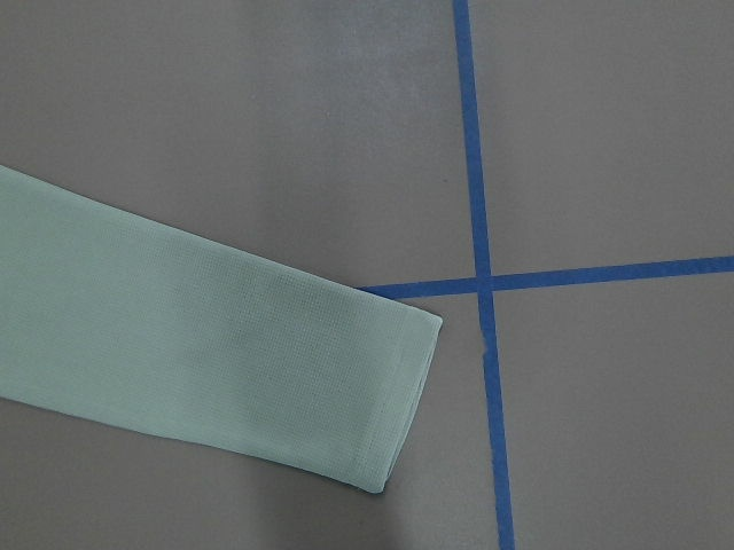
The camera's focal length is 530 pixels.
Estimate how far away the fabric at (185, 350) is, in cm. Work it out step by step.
Actual size ≈ 13.7 cm
Edge pixels: (157, 434), (222, 246)
Apparent size = sqrt((222 - 157)^2 + (434 - 246)^2) = 199 px
Distance = focal length * actual size / apparent size = 530 * 13.7 / 199 = 36.5 cm
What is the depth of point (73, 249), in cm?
37.4
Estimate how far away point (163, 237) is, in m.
0.369
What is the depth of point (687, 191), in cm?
34.7
